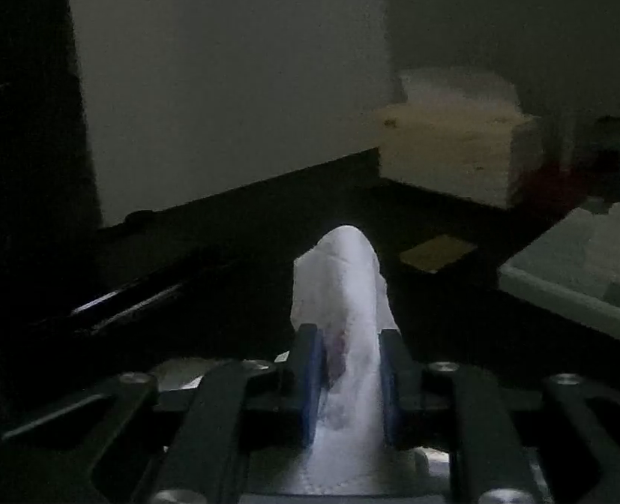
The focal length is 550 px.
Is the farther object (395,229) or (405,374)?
(395,229)

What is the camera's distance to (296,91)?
90.1 cm

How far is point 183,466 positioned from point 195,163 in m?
1.174

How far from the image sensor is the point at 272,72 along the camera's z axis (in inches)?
36.70

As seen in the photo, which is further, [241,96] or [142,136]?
[142,136]

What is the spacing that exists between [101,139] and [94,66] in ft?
0.540

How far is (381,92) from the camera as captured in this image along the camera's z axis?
76.2cm

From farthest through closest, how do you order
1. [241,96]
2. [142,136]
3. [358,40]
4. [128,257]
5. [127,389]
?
[142,136]
[241,96]
[358,40]
[128,257]
[127,389]

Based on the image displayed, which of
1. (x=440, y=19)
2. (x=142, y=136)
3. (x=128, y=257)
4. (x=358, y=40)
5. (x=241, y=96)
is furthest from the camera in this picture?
(x=142, y=136)

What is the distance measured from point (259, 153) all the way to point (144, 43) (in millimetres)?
363

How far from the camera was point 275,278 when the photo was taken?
0.391 m

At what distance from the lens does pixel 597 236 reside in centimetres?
35.3

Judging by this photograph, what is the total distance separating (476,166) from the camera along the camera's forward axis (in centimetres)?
47.4

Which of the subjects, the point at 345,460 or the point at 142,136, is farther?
the point at 142,136

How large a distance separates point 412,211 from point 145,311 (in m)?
0.246

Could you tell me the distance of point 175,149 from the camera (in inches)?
46.45

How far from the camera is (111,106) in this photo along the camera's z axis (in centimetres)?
114.2

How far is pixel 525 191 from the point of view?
0.472 meters

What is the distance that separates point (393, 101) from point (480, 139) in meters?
0.312

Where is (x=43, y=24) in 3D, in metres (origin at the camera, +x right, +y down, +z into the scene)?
(-0.572, -0.466, 1.014)

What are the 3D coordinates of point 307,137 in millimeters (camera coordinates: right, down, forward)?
(-6, -189, 914)

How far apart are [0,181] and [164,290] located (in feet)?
2.988

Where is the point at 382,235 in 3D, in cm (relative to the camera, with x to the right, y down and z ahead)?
(5.8, -1.3, 44.3)
